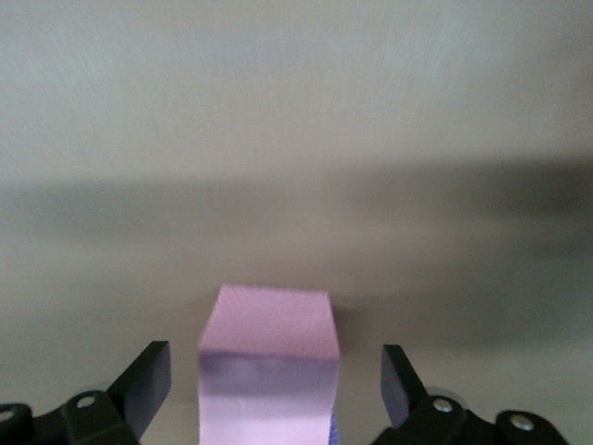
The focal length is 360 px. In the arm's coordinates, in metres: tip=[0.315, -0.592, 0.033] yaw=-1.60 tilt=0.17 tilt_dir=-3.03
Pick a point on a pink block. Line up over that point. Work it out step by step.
Pink block: pixel (270, 356)
Going straight down, the gripper lands at: (276, 362)
Error right in the picture ≈ -0.001 m
Error up in the picture ≈ 0.016 m
Picture right, in the arm's axes = (cos(yaw), sin(yaw)) = (cos(-1.60), sin(-1.60)) = (-0.029, -1.000)
Picture up, in the arm's axes = (-sin(yaw), cos(yaw)) = (1.000, -0.029)
Move = error right * picture right + error up * picture up = -0.001 * (-0.029, -1.000) + 0.016 * (1.000, -0.029) = (0.016, 0.001) m
Goal = tip + move = (0.315, -0.592) + (0.016, 0.001) = (0.331, -0.591) m
Length of the move = sqrt(0.016^2 + 0.001^2) = 0.016 m
Lined up before the move (within 0.02 m)? 0.016 < 0.02, so yes
